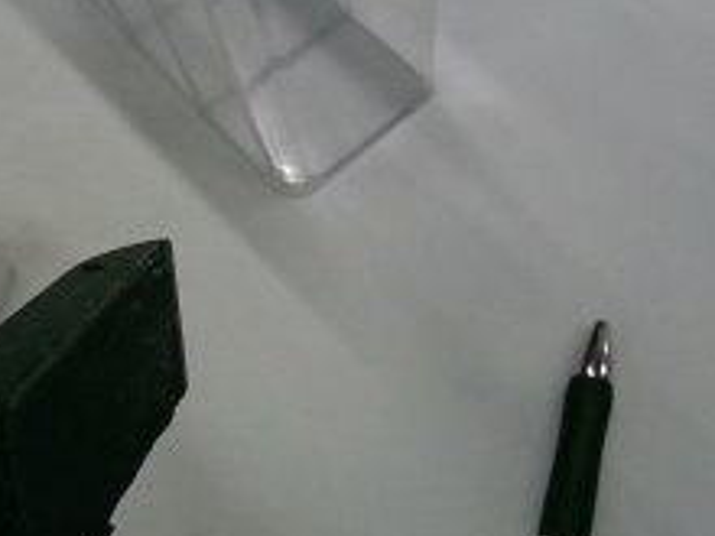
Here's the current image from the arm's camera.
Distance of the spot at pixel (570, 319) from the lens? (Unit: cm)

Somewhere near 18.6 centimeters.

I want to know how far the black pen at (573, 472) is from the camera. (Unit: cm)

Around 16.3 centimeters.

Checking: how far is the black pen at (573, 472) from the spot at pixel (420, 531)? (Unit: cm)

I'd say 3.8 centimeters.

